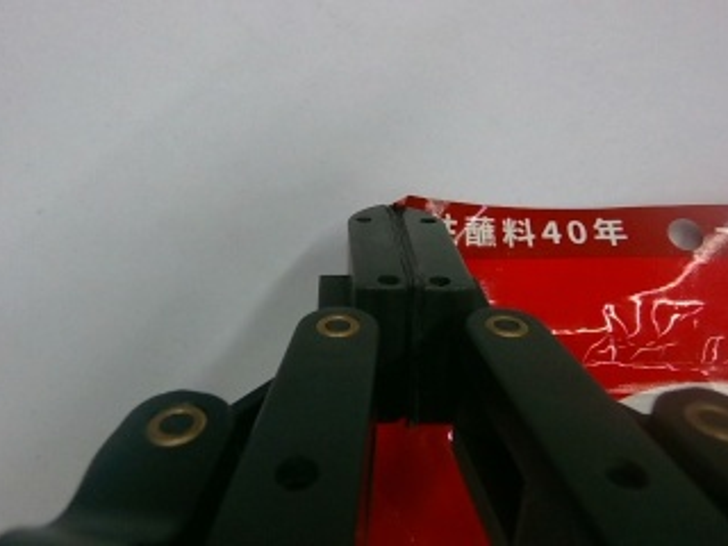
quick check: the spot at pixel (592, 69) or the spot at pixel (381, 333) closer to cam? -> the spot at pixel (381, 333)
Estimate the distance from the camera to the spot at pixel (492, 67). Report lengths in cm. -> roughly 13.3 cm
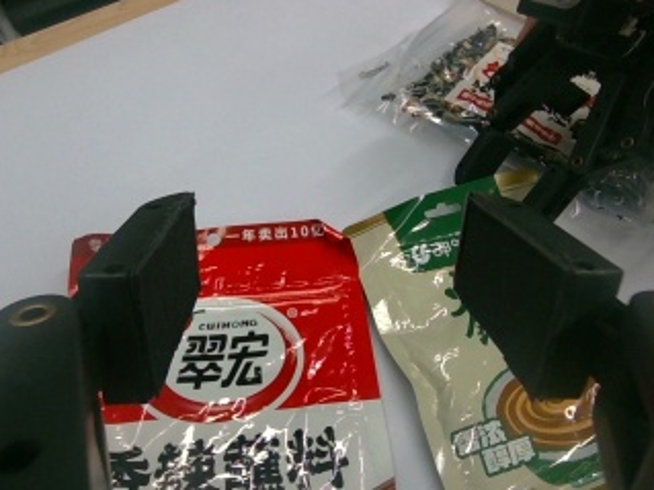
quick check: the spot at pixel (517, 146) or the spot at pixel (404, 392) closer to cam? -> the spot at pixel (404, 392)
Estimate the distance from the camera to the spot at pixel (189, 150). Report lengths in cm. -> roughly 30.9 cm
